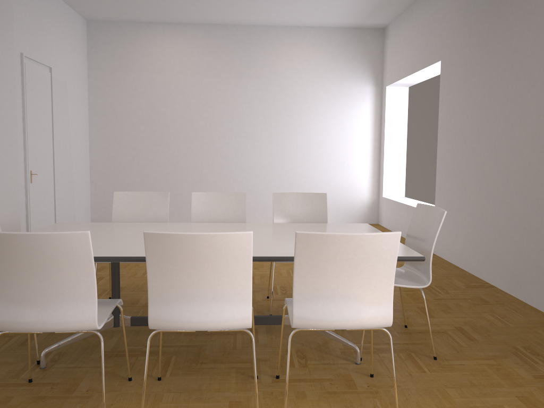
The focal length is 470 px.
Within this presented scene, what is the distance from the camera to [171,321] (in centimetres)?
213

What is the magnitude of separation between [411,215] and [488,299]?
2801 mm

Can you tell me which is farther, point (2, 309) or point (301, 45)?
point (301, 45)

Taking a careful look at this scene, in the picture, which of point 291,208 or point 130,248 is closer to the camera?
point 130,248

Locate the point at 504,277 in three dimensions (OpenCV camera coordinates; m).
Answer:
(2.19, 0.78, 4.43)

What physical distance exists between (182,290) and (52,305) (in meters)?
0.58

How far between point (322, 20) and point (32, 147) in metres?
4.91

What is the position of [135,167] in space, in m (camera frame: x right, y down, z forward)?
(-2.42, -0.48, 8.33)

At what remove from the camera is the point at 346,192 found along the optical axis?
28.1 feet

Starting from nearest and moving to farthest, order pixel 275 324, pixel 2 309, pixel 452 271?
1. pixel 2 309
2. pixel 275 324
3. pixel 452 271

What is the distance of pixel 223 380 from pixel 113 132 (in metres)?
6.51

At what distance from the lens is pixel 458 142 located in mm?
5404

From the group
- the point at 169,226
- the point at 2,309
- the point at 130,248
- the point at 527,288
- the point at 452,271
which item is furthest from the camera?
the point at 452,271

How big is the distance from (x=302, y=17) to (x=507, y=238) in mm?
5019

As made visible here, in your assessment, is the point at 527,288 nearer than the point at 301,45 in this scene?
Yes

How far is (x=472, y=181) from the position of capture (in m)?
5.08

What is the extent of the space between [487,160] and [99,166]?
631 cm

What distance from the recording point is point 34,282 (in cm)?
207

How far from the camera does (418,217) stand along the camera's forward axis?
10.8 ft

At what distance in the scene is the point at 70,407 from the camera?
234 cm

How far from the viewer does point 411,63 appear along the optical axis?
6.95 metres

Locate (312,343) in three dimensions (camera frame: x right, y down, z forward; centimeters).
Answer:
(27, 100, 316)

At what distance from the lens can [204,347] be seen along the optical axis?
308 cm
